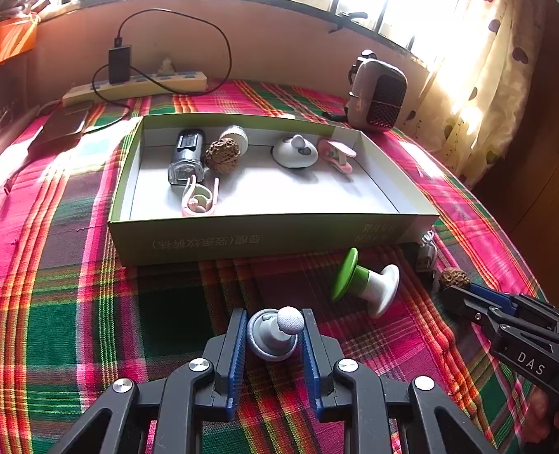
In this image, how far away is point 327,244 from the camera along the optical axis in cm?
16.8

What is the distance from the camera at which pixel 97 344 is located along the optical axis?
0.093 metres

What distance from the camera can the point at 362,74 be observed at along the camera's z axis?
13.62 inches

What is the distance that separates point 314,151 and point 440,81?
729mm

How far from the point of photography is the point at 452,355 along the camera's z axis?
0.443 ft

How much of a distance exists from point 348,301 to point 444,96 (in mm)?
822

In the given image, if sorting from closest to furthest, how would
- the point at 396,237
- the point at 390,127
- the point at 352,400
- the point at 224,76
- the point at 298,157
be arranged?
the point at 352,400
the point at 396,237
the point at 298,157
the point at 390,127
the point at 224,76

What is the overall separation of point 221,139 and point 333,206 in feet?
0.359

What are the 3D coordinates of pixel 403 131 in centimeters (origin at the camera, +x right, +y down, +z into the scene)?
(42.7, -33.9, 76.3)

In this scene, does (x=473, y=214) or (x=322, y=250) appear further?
(x=473, y=214)

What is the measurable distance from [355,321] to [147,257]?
12.6 cm

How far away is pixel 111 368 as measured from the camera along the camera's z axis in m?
0.087

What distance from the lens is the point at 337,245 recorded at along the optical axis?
6.85 inches

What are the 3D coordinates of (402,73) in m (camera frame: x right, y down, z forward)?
(0.222, -0.284, 0.361)

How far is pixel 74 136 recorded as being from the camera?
20.2 centimetres

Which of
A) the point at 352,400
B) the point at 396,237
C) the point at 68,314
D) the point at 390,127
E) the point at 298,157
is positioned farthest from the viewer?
the point at 390,127

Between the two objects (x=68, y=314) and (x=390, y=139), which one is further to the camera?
(x=390, y=139)

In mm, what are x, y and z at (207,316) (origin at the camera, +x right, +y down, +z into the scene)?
(-37, 46, 122)

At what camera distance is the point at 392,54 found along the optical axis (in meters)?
0.544

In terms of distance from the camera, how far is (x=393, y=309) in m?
0.153

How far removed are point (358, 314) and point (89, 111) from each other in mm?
393

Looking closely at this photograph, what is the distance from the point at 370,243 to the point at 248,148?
0.150 meters
